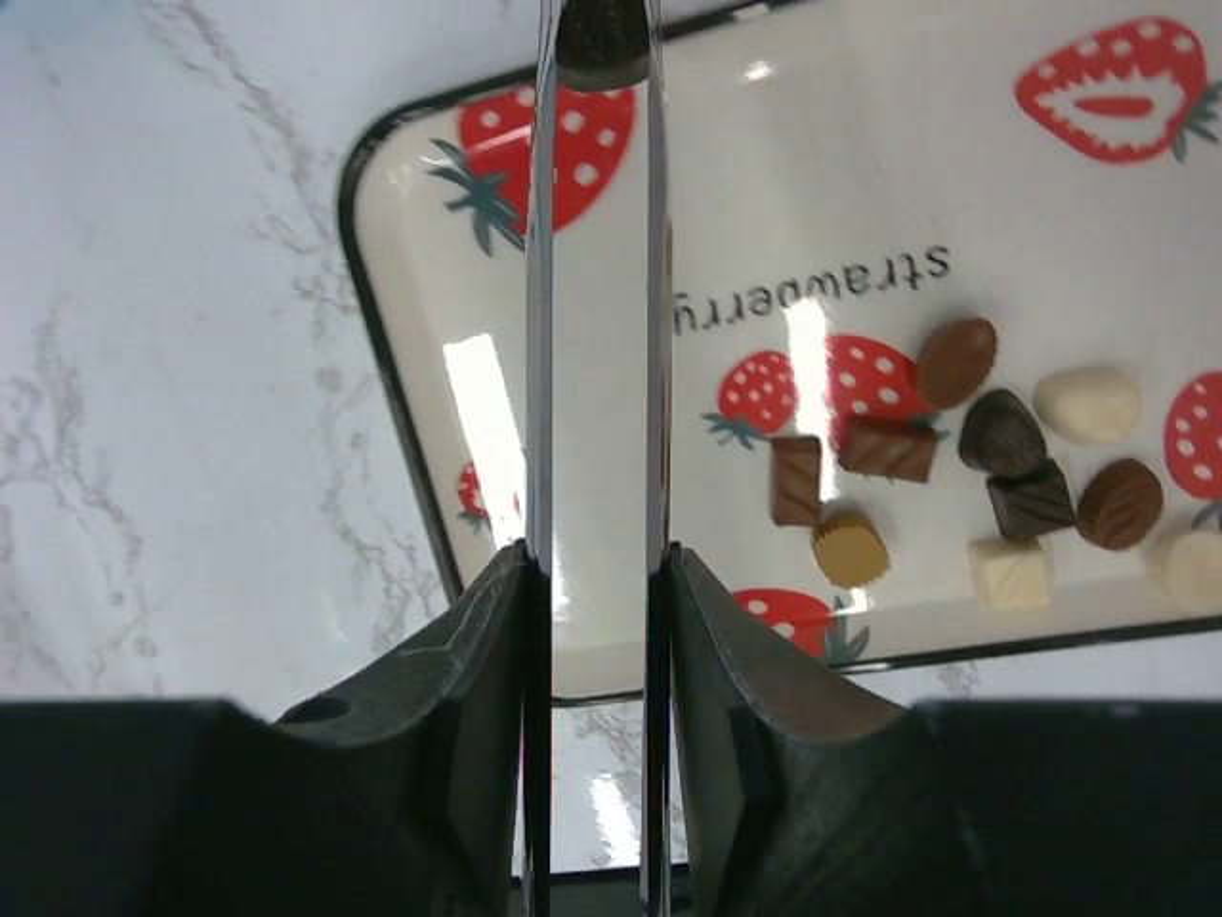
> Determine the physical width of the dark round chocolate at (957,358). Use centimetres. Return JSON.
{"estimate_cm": 3.4}
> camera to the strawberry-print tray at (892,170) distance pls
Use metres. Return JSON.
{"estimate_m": 0.277}
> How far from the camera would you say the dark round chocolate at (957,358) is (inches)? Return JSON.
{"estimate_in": 10.9}
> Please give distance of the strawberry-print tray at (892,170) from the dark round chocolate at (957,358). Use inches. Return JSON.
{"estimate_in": 2.9}
